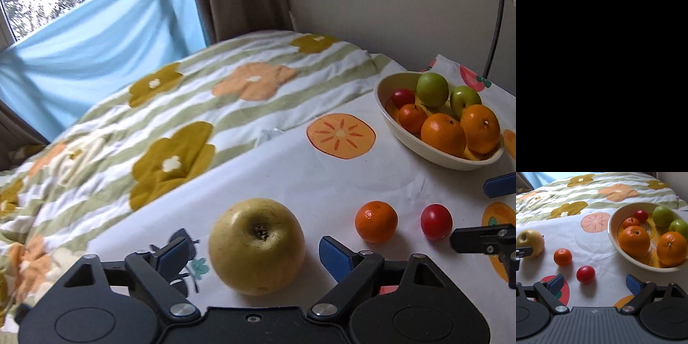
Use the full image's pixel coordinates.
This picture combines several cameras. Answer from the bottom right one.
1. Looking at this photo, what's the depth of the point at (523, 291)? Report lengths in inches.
2.7 inches
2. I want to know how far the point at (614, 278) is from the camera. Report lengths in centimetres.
20.1 centimetres
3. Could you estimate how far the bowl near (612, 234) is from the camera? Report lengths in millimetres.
220 millimetres
